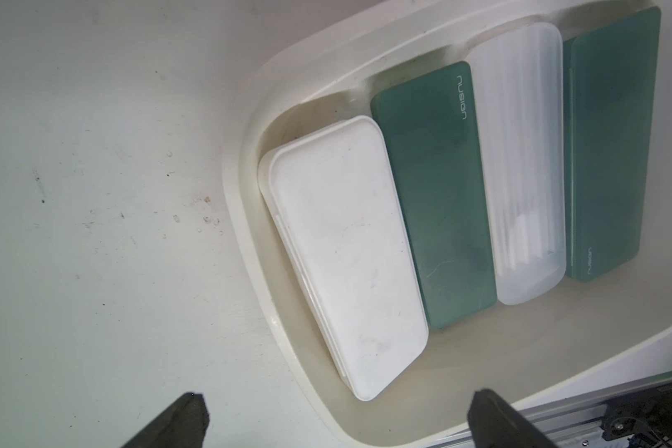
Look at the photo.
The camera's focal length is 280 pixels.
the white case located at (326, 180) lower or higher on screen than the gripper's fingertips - higher
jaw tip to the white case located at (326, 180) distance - 12.5 cm
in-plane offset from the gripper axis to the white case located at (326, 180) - 1.0 cm left, then 4.2 cm up
